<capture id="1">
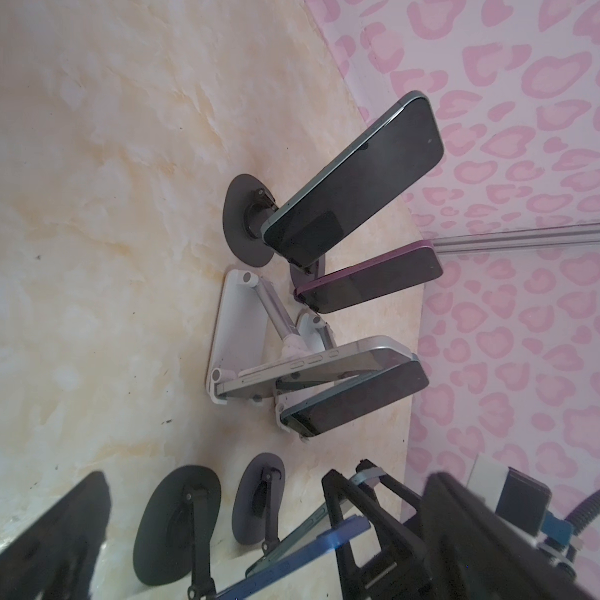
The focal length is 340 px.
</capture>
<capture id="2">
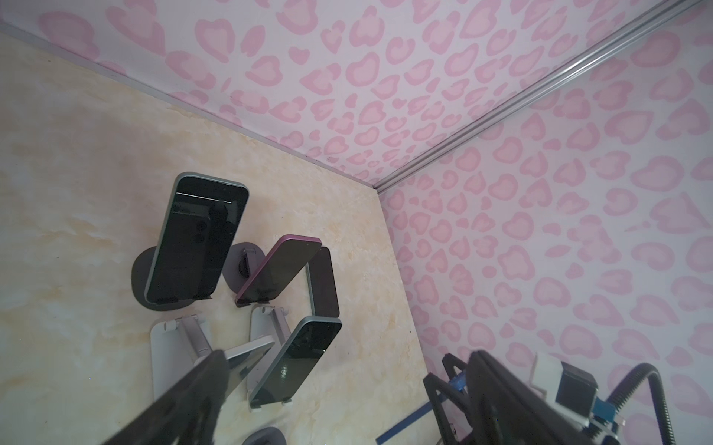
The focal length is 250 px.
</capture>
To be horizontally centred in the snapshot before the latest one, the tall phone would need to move left.
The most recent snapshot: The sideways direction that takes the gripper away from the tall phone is right.
